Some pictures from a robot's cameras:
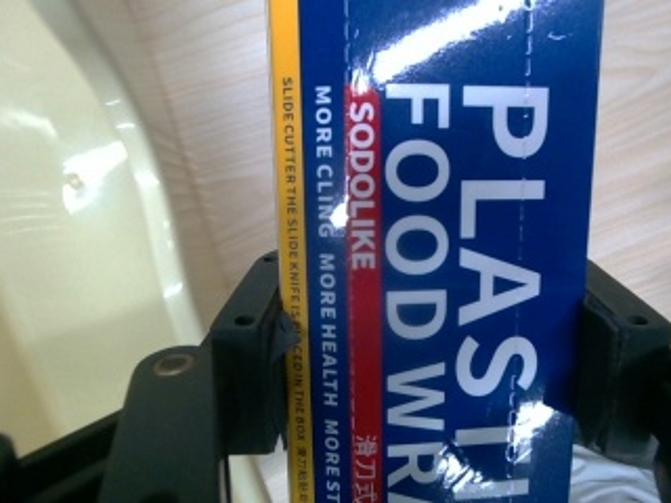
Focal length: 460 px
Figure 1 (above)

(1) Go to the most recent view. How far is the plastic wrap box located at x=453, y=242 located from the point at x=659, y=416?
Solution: 4.3 centimetres.
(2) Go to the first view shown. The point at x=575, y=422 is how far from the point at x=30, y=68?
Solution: 34.6 centimetres.
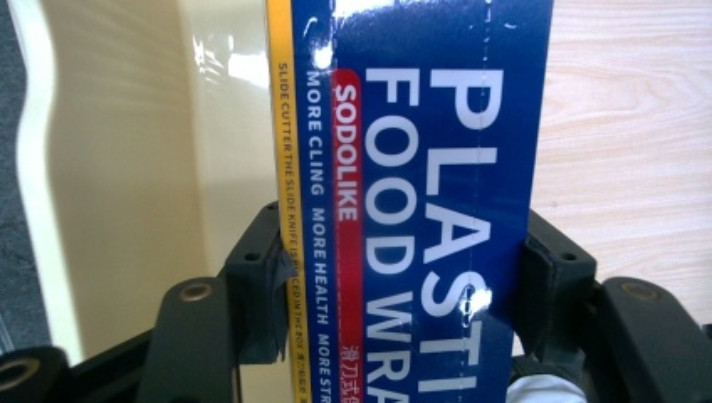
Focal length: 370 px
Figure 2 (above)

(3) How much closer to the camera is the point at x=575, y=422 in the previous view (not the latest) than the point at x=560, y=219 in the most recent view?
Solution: 25.3 centimetres.
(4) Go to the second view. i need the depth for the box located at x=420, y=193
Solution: 7.7 centimetres.
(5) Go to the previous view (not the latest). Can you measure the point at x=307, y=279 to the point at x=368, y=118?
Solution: 2.9 centimetres.
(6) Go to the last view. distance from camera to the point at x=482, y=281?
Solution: 8.3 centimetres.
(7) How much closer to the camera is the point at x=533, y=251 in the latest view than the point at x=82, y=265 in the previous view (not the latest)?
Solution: 23.7 centimetres.
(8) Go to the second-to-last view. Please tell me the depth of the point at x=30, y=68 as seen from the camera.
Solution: 29.5 centimetres.
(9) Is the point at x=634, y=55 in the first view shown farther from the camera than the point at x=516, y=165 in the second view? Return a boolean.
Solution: True
